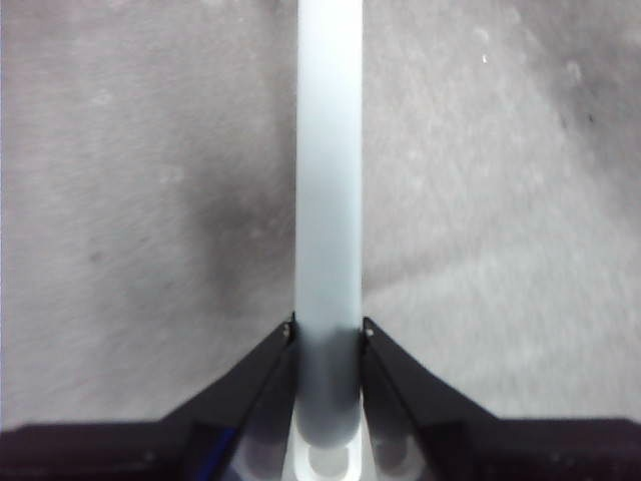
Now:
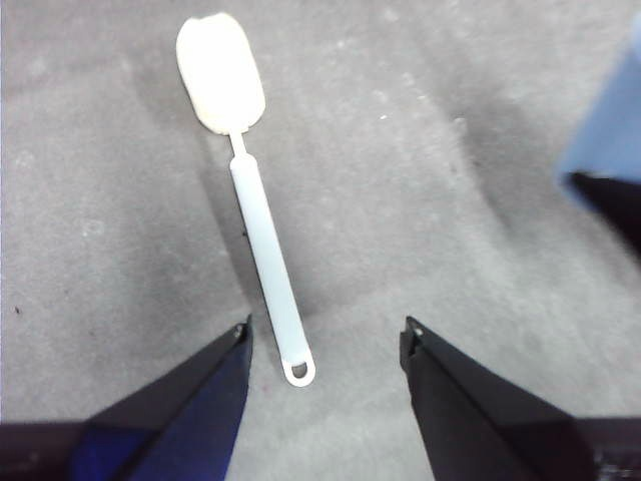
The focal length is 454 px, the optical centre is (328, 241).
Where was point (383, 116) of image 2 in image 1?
[484, 59]
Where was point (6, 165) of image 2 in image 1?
[84, 104]
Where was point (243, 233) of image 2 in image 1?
hidden
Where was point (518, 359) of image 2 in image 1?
[624, 346]
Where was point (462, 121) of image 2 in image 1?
[576, 67]
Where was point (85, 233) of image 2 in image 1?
[163, 180]
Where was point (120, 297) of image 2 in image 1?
[197, 249]
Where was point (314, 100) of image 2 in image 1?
[407, 39]
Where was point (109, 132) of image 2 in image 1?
[187, 72]
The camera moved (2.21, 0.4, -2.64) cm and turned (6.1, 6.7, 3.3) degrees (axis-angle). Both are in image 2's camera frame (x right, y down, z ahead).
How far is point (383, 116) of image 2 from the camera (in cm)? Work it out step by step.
Match in image 1: (484, 59)
Lens distortion: small
With the camera's turn undone = (484, 59) rotated by (-6.1, -6.7, -3.3) degrees = (414, 111)
Shift in x = 414 − 383 = 31 px
Pixels from centre = 414 − 328 = 86 px
Depth = (focal length × move right − pixels from centre × move ahead) / shift = (454 × 2.21 − 86 × (-2.64)) / 31 = (1003.34 − (-227.04)) / 31 = 1230.38 / 31 = 39.7 cm
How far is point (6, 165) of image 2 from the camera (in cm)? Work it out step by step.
Match in image 1: (84, 104)
Lens distortion: small
With the camera's turn undone = (84, 104) rotated by (-6.1, -6.7, -3.3) degrees = (11, 164)
Shift in x = 11 − 6 = 5 px, too small to triangulate
Depth by eye ≈ 31.5 cm
